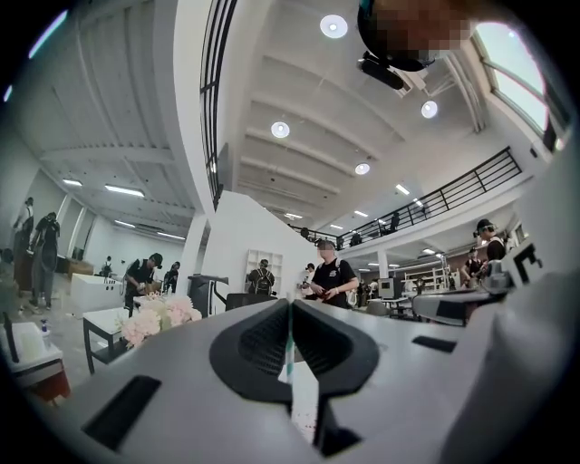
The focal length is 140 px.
**Question:** Compute the norm of the vector from the point at <205, 179> to the point at <200, 285>.
[a] 1.08 m
[b] 3.48 m
[c] 6.23 m
[d] 1.94 m
**Answer:** d

**Question:** Could you figure out which of the point at <292, 134> and the point at <171, 159> is farther away?
[a] the point at <171, 159>
[b] the point at <292, 134>
**Answer:** b

**Question:** Report the depth value at the point at <363, 219>.
[a] 9.04 m
[b] 4.85 m
[c] 1.40 m
[d] 2.61 m
**Answer:** a

**Question:** What distance separates the point at <352, 220> from the camera?
[a] 9.30 m
[b] 4.47 m
**Answer:** a

**Question:** the point at <205, 179> or the point at <200, 285> nearer to camera
[a] the point at <205, 179>
[b] the point at <200, 285>
**Answer:** b

**Question:** I'm wondering how far the point at <292, 134> is from the point at <217, 217>.
[a] 0.44 m
[b] 2.03 m
[c] 0.94 m
[d] 4.36 m
**Answer:** d

**Question:** The point at <217, 217> — depth?
[a] 1.86 m
[b] 3.77 m
[c] 0.92 m
[d] 7.62 m
**Answer:** b

